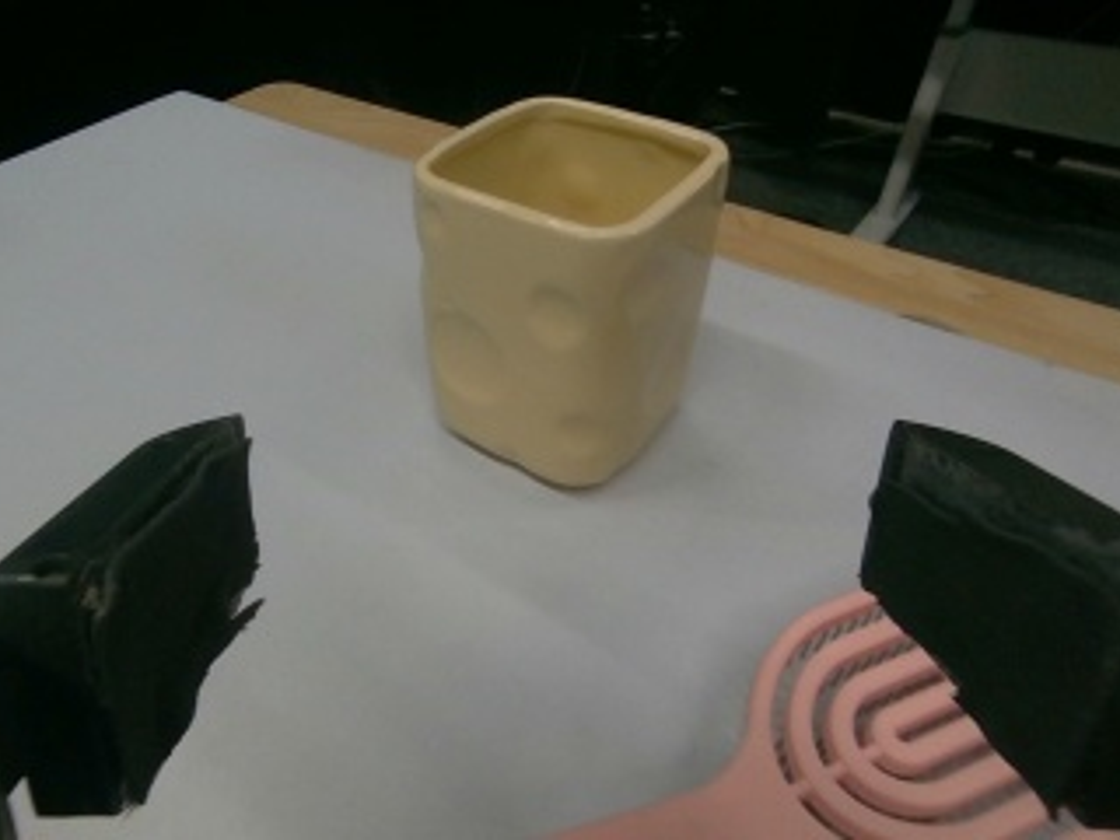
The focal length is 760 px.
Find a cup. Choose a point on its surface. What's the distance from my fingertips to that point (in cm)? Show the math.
Where the fingertips would meet: at (541, 464), depth ≈ 11.2 cm
Cup: at (572, 187), depth ≈ 28.8 cm
Forward = object depth - fingertip depth = 28.8 - 11.2 = 17.6 cm
Right of the fingertips ≈ 2.5 cm
Down from the fingertips ≈ -9.4 cm
Distance = √(forward² + right² + down²) = √(17.6² + 2.5² + (-9.4)²) = 20.1 cm
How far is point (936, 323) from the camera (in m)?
0.380
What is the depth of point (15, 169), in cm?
50.0
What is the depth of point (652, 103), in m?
1.761
